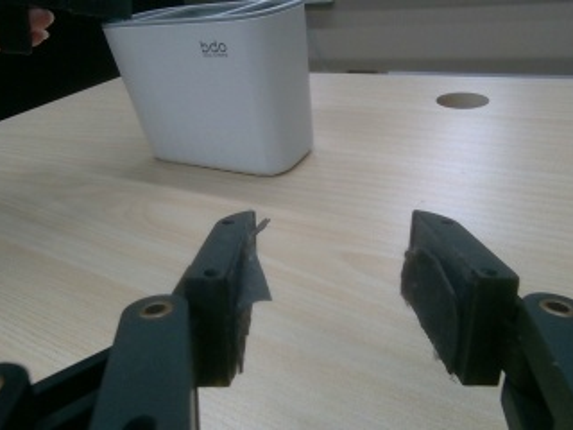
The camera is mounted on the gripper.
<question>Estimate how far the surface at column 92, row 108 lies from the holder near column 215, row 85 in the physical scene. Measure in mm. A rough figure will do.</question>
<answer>Around 328mm.</answer>
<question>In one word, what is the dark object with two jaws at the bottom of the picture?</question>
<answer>Gripper</answer>
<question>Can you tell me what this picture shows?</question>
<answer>A dark two-jawed gripper is open over a light wood-grain tabletop, with a white container marked "bdo" standing further back.</answer>
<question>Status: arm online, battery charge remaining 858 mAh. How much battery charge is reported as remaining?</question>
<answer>858 mAh</answer>
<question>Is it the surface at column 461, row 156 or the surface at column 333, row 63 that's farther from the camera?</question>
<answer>The surface at column 333, row 63.</answer>
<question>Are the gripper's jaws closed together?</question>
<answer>No, they're open.</answer>
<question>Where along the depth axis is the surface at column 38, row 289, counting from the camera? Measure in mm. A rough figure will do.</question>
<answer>Around 223mm.</answer>
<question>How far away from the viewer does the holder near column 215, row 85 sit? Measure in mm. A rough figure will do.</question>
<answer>Around 264mm.</answer>
